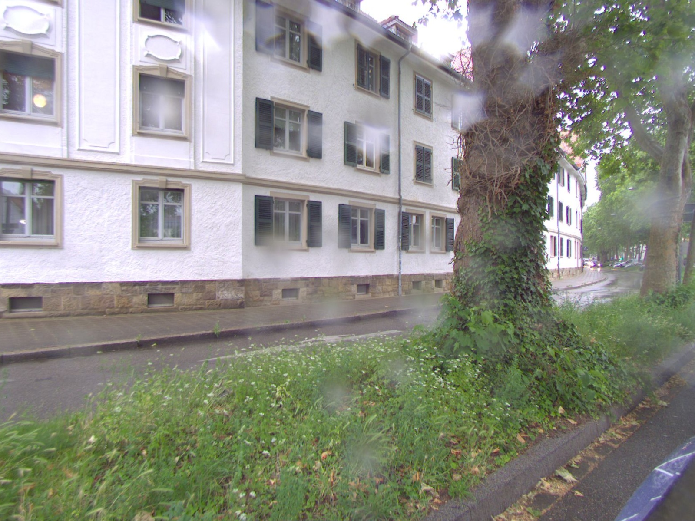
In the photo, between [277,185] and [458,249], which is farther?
[277,185]

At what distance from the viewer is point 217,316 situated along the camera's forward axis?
10.9m

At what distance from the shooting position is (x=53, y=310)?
1037 centimetres

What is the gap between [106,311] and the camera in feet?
35.8

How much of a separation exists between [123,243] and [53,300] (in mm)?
2099

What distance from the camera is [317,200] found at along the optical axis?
14.6m

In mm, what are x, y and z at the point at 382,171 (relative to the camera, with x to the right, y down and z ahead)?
(1353, -3393, 17075)

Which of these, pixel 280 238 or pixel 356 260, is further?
pixel 356 260

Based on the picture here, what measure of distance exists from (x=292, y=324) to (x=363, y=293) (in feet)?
20.3

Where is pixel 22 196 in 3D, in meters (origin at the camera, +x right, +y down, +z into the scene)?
(-8.13, -1.55, 10.31)

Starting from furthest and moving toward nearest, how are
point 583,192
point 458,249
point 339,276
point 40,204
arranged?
point 583,192, point 339,276, point 40,204, point 458,249

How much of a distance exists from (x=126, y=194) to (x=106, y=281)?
2.28 m

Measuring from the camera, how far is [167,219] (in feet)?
40.0

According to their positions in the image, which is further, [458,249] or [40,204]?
[40,204]

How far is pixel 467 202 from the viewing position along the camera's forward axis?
5.14m

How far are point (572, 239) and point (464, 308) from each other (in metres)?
41.9

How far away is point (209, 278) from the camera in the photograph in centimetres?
1218

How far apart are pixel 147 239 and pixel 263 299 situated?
3.81 meters

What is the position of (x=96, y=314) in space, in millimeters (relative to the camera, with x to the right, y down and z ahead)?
(-6495, 1331, 10803)

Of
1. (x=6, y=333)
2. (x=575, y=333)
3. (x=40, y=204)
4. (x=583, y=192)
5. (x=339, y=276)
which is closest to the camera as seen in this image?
(x=575, y=333)

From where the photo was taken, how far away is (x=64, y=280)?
10.6 meters

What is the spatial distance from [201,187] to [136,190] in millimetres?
1719

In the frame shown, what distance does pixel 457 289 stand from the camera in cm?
505
